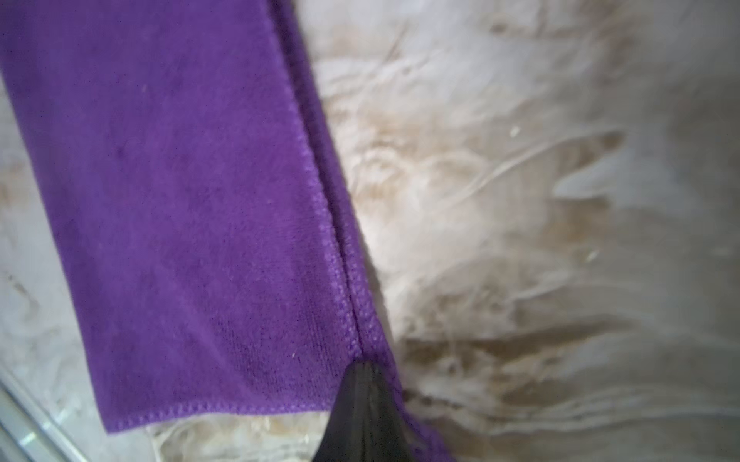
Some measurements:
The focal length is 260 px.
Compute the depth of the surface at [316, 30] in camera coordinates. 8.9 centimetres.
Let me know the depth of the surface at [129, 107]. 10.5 centimetres.
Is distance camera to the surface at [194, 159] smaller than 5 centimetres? No.
